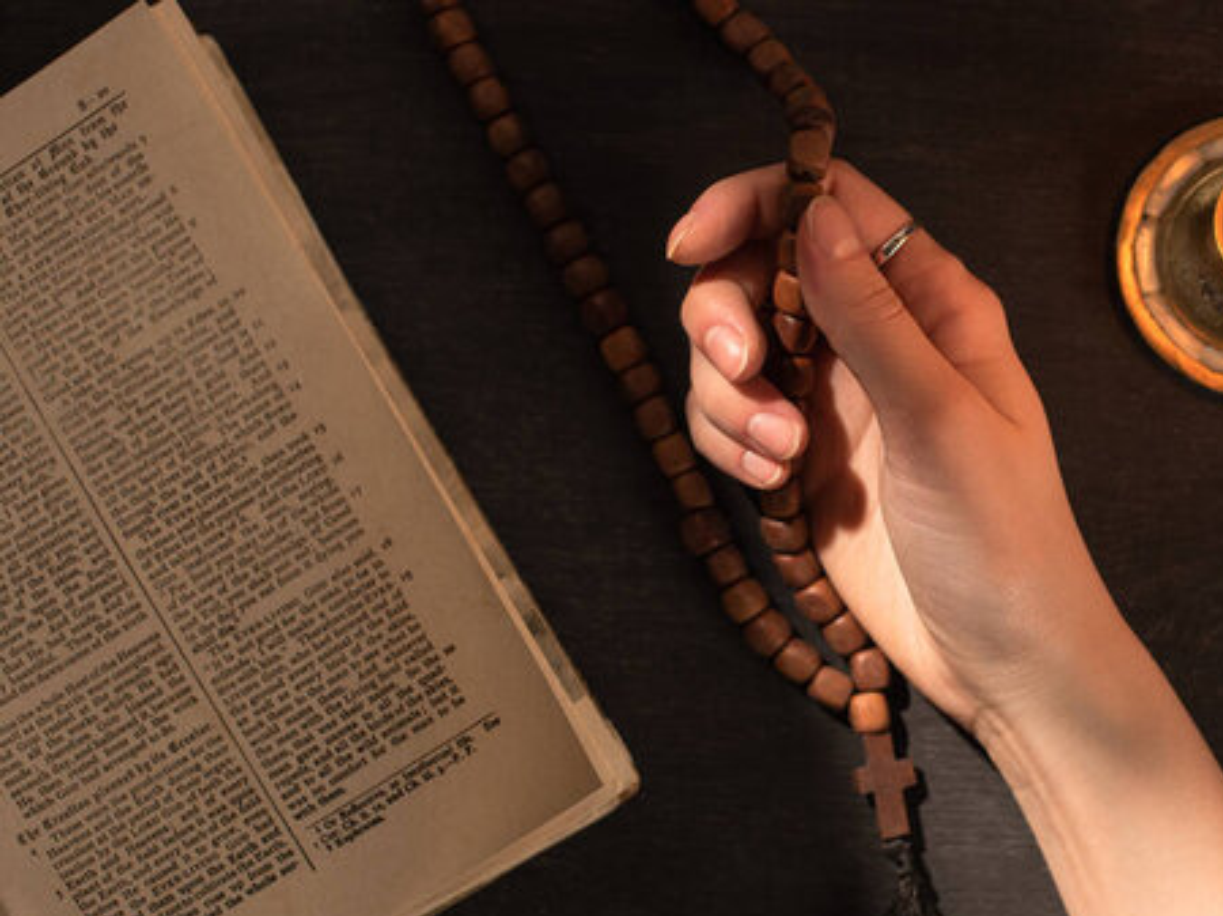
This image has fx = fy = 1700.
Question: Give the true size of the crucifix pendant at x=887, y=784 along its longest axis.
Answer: I'd say 2.8 cm.

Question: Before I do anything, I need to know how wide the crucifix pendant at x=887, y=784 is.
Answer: Something like 1.6 cm.

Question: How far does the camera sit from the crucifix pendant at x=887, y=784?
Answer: The crucifix pendant at x=887, y=784 sits about 44.7 cm away.

